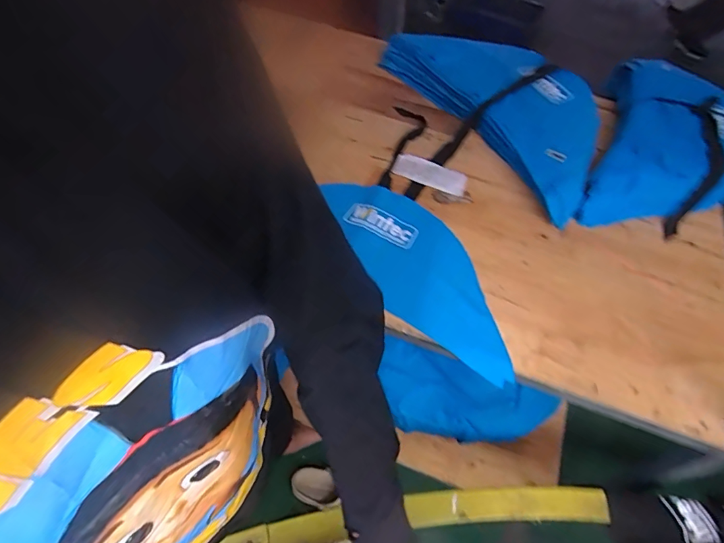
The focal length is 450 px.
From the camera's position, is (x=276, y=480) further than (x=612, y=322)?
Yes

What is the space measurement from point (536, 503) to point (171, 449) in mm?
571

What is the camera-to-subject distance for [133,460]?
0.246 metres

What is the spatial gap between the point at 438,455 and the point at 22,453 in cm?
117.2

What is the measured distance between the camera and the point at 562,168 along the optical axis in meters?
0.793

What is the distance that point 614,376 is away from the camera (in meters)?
0.625

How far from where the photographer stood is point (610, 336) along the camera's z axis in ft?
2.179

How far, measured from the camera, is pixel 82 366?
7.76 inches

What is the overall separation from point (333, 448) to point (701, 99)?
3.116 feet

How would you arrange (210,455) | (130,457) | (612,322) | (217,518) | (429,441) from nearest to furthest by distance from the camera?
1. (130,457)
2. (210,455)
3. (217,518)
4. (612,322)
5. (429,441)

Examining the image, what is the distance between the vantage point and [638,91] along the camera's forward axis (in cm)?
99.3

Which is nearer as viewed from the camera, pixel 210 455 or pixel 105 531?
pixel 105 531

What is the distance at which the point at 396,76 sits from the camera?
1071 millimetres

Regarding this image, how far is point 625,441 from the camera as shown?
119.9 centimetres

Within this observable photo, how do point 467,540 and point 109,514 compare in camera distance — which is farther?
point 467,540

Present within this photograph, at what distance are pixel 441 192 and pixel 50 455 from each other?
74.0 cm

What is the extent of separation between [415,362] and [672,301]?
0.528 metres

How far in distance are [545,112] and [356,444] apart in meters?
0.746

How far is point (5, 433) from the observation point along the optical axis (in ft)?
0.615

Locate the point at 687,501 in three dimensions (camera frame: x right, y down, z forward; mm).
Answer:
(481, 340, 639)

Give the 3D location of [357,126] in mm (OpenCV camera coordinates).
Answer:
(-9, -317, 968)

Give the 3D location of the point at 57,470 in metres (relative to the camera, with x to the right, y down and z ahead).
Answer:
(-0.142, 0.093, 0.214)

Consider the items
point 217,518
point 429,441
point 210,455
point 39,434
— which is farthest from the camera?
point 429,441
